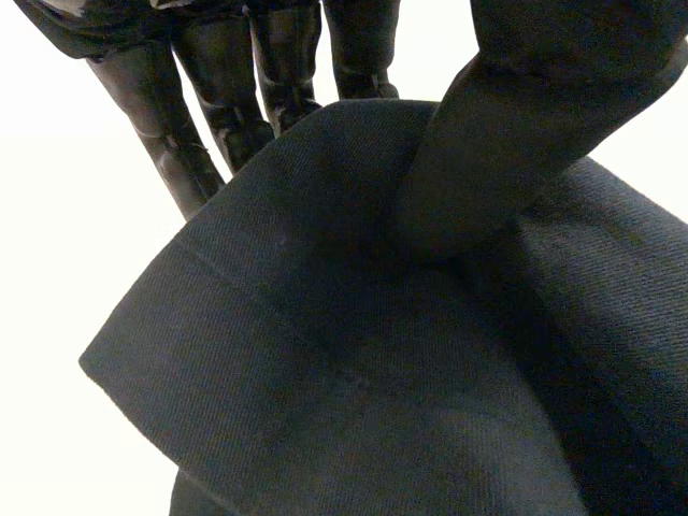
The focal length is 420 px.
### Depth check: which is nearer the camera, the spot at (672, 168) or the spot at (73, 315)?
the spot at (73, 315)

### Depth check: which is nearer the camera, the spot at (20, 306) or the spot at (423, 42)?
the spot at (20, 306)

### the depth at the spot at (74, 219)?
19.6in

